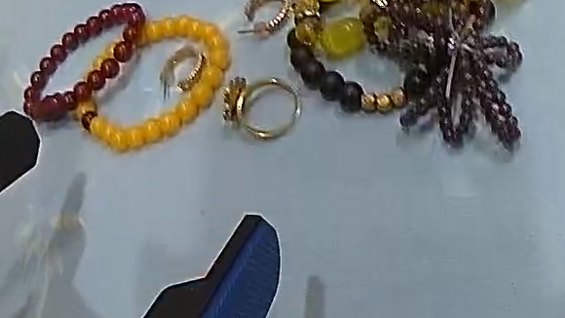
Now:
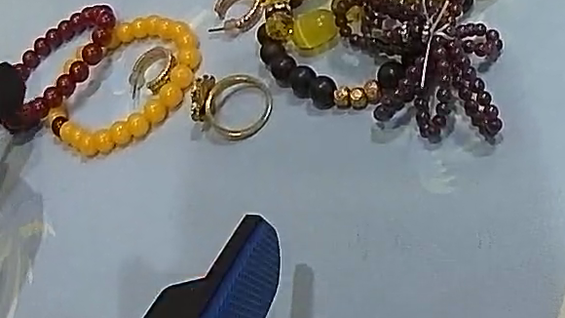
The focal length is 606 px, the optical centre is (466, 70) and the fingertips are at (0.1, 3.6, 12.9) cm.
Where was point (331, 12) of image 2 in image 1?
[359, 20]
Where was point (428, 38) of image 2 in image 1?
[453, 51]
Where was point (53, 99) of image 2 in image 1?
[82, 93]
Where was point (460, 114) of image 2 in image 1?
[480, 121]
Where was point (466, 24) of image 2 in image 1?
[488, 37]
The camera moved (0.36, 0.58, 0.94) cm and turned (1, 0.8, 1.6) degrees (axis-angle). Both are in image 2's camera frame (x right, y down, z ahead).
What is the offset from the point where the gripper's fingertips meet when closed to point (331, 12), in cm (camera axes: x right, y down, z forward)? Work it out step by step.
In image 1: (359, 20)
Lens distortion: small
Without the rotation = (359, 20) rotated by (-1, -0.8, -1.6) degrees = (349, 34)
Disparity in y = 34 − 12 = 22 px
Pixels from centre = 34 − 70 = -36 px
Depth = (focal length × move down − pixels from centre × move ahead) / disparity = (606 × 0.58 − (-36) × 0.94) / 22 = (351.48 − (-33.84)) / 22 = 385.32 / 22 = 17.5 cm
Right of the camera = (x − centre x) × depth / focal length = (331 − 466) × 17.5 / 606 = -3.9 cm
Down from the camera = (y − centre y) × depth / focal length = (12 − 70) × 17.5 / 606 = -1.7 cm
Offset = (right, down, depth) − fingertips = (-3.9, -1.7, 17.5) − (0.1, 3.6, 12.9) = (-4.0, -5.3, 4.6) cm
Between the fingers? no
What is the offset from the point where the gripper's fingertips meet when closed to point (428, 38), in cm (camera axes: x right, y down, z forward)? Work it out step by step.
In image 1: (453, 51)
Lens distortion: small
Without the rotation = (453, 51) rotated by (-1, -0.8, -1.6) degrees = (444, 62)
Disparity in y = 62 − 38 = 24 px
Pixels from centre = 62 − 70 = -8 px
Depth = (focal length × move down − pixels from centre × move ahead) / disparity = (606 × 0.58 − (-8) × 0.94) / 24 = (351.48 − (-7.52)) / 24 = 359 / 24 = 15.0 cm
Right of the camera = (x − centre x) × depth / focal length = (428 − 466) × 15.0 / 606 = -0.9 cm
Down from the camera = (y − centre y) × depth / focal length = (38 − 70) × 15.0 / 606 = -0.8 cm
Offset = (right, down, depth) − fingertips = (-0.9, -0.8, 15.0) − (0.1, 3.6, 12.9) = (-1.0, -4.4, 2.1) cm
Between the fingers? no
